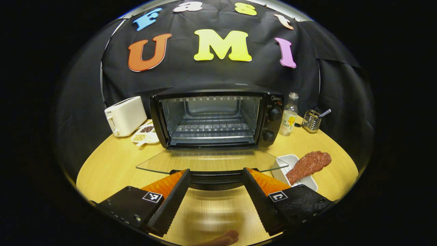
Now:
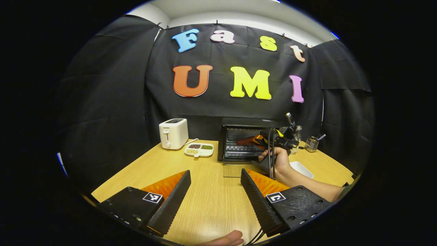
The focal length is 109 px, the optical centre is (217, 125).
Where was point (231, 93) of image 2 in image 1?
[195, 57]
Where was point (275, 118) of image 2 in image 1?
[259, 83]
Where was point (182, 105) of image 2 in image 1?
[138, 82]
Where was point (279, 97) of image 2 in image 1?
[262, 59]
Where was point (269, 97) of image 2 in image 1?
[248, 58]
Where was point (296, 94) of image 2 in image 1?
[286, 58]
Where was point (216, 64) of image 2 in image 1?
[177, 31]
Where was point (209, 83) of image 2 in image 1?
[167, 51]
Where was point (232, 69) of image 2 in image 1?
[196, 32]
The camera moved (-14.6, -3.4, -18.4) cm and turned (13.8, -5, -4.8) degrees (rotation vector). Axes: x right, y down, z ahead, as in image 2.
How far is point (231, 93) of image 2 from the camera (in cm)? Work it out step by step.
Match in image 1: (195, 57)
Lens distortion: too large to triangulate
Estimated depth ~ 75.0 cm
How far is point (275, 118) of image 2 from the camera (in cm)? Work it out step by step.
Match in image 1: (259, 83)
Lens distortion: too large to triangulate
Estimated depth ~ 75.8 cm
